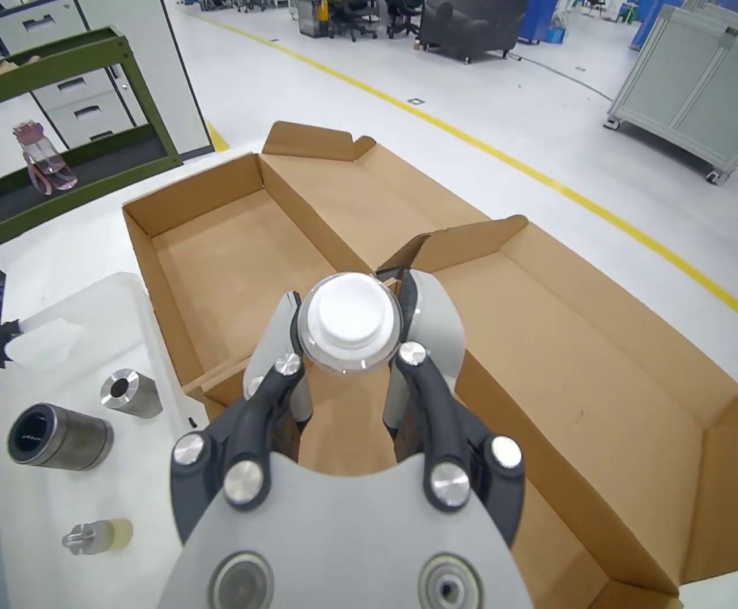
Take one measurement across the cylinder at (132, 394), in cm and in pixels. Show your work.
True size ≈ 4.0 cm
Opposite edges: (127, 413), (138, 372)
Size in pixels = sqrt((138 - 127)^2 + (413 - 372)^2) = 42 px
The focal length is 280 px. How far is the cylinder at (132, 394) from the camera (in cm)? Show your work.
Distance = focal length * true size / size in pixels = 280 * 4.0 / 42 = 26.7 cm
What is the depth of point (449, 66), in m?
2.819
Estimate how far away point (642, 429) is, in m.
0.234
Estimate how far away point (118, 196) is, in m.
0.499
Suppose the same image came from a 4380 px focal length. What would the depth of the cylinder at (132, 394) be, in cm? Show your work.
Distance = focal length * true size / size in pixels = 4380 * 4.0 / 42 = 417.1 cm
